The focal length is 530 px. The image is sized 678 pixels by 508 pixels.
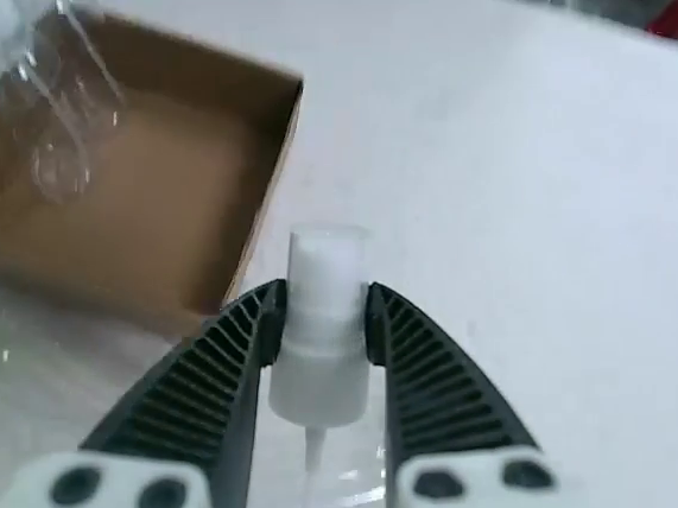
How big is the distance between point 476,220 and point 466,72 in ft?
0.525

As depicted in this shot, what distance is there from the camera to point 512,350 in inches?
14.07

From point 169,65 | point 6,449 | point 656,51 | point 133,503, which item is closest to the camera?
point 133,503

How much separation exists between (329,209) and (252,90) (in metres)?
0.098

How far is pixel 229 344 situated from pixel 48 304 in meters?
0.246

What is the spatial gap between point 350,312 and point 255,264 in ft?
0.753

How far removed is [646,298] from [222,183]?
1.046 ft

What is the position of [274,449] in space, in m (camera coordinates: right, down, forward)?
(-0.036, 0.111, 0.307)

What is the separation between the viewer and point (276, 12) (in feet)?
1.560

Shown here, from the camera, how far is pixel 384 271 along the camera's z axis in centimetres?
36.9

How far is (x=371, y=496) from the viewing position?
301 mm

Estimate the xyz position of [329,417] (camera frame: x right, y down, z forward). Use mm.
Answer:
(-2, 43, 142)

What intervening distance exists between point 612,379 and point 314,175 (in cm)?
25.0

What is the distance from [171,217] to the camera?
35.9cm

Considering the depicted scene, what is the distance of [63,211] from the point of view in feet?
1.146

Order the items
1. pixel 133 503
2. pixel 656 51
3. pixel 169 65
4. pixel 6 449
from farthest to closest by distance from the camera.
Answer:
pixel 656 51 → pixel 169 65 → pixel 6 449 → pixel 133 503

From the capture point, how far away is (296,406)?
143 mm

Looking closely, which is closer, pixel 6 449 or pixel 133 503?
pixel 133 503

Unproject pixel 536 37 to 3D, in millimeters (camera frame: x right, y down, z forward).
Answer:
(195, -214, 524)

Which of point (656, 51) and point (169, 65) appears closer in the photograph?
point (169, 65)

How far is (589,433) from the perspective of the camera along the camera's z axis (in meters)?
0.340

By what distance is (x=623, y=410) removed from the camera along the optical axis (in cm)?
35.0
